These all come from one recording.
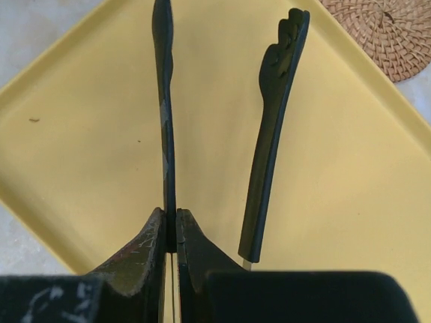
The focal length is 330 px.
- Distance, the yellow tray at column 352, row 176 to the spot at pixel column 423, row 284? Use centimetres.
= 9.0
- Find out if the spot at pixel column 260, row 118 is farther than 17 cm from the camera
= yes
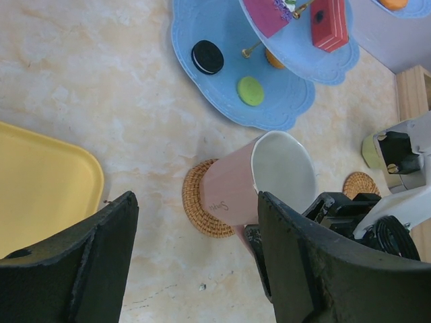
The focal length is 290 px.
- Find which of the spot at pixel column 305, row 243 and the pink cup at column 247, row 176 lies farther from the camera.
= pink cup at column 247, row 176
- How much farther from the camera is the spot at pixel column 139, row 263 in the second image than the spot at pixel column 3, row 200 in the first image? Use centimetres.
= 13.1
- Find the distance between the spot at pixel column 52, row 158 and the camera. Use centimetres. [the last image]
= 26.8
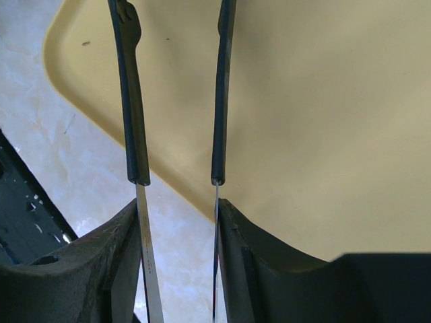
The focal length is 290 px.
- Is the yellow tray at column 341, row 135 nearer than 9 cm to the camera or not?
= no
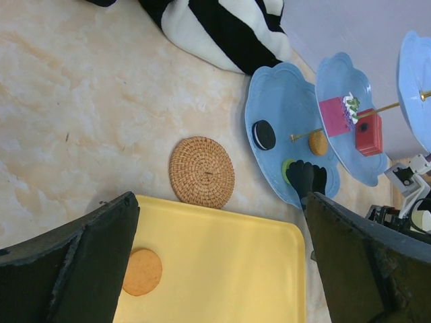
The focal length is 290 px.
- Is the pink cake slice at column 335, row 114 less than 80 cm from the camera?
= yes
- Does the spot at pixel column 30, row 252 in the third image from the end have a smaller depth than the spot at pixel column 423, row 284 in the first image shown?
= yes
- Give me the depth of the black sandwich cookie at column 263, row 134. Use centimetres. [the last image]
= 44.1
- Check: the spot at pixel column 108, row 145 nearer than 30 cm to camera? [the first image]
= yes
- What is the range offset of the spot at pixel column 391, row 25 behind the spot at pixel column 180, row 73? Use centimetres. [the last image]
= 13.7
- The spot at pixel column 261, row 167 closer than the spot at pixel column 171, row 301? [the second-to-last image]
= yes
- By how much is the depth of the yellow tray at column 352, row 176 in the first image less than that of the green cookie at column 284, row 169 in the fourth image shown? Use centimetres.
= 24.2
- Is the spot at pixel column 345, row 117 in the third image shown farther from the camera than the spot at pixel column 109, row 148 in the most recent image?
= no
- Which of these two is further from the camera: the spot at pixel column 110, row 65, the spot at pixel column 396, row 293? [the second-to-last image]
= spot at pixel column 110, row 65
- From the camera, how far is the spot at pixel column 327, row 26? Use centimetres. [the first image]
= 22.1
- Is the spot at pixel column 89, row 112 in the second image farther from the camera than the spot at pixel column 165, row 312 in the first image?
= yes
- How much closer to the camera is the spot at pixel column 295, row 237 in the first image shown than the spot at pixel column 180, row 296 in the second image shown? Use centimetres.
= 9.7
